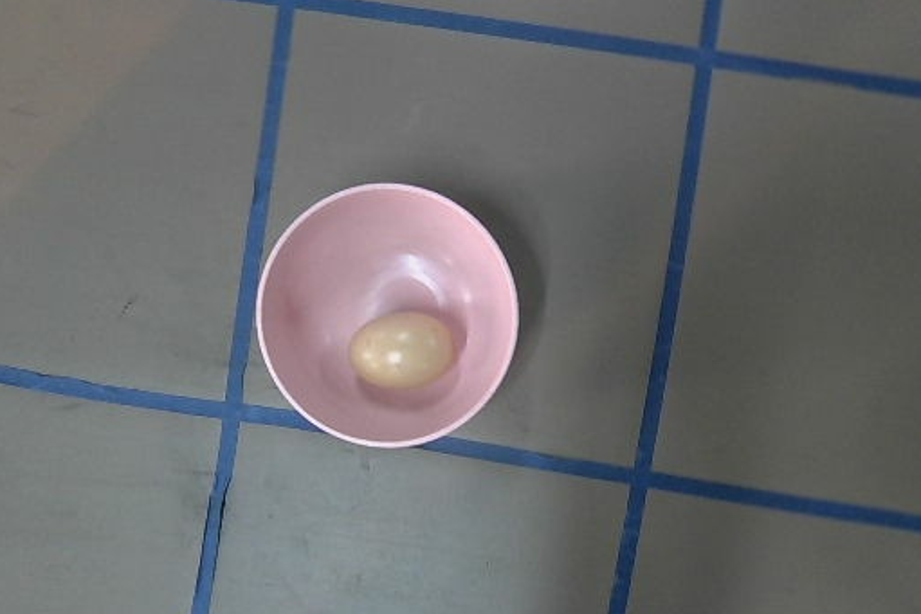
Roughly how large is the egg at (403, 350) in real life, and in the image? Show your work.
True span ≈ 5.7 cm
Opposite edges: (350, 350), (453, 350)
Span in pixels = 453 − 350 = 103 px
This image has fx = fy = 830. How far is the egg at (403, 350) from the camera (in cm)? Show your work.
Distance from the camera = focal length × true span / span in pixels = 830 × 5.7 / 103 = 45.9 cm
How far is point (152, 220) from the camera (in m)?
0.49
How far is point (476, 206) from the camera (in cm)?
48.1
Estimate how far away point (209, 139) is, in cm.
48.4
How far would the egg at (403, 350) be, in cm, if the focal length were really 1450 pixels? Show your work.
Distance from the camera = focal length × true span / span in pixels = 1450 × 5.7 / 103 = 80.2 cm
